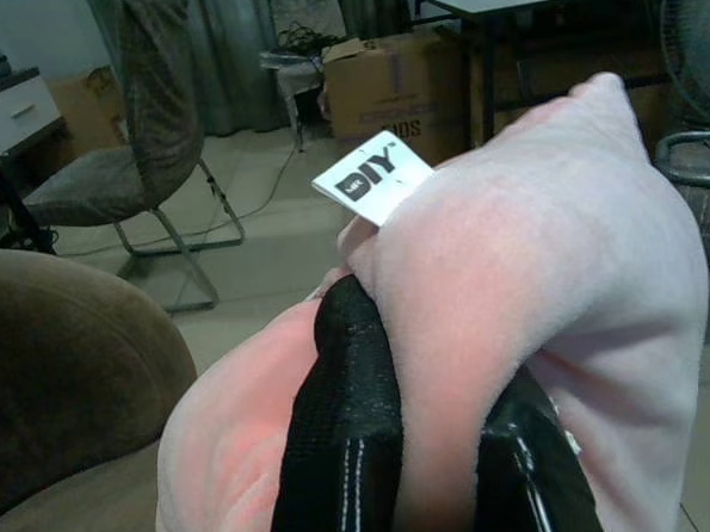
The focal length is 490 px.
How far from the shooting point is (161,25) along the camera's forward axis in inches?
45.00

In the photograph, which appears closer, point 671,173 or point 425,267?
point 425,267

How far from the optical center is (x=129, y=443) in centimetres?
61.1

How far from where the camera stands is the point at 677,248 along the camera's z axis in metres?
0.096

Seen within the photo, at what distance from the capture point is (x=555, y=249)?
63 mm

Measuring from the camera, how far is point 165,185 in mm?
1330

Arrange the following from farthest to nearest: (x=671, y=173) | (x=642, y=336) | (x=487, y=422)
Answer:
(x=671, y=173), (x=642, y=336), (x=487, y=422)

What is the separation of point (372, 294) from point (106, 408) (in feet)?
2.017

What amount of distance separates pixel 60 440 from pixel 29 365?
10.2 centimetres

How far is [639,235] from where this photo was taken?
0.082 metres

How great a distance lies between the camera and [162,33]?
1151mm

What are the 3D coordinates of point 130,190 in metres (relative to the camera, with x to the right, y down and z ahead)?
(-0.597, -0.202, 1.306)

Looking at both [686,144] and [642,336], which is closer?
[642,336]

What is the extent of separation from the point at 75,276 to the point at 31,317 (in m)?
0.070

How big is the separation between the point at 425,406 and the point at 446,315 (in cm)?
1.1

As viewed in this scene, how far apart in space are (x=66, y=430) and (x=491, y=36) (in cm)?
107.7

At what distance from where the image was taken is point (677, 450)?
4.13 inches

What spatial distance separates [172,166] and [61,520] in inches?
38.37

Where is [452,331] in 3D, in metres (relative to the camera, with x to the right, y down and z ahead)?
(0.012, 0.008, 0.060)

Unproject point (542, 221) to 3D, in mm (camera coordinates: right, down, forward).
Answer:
(25, -6, 64)

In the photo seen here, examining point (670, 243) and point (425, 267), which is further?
point (670, 243)

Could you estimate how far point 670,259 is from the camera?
0.300 feet

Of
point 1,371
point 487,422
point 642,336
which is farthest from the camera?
point 1,371
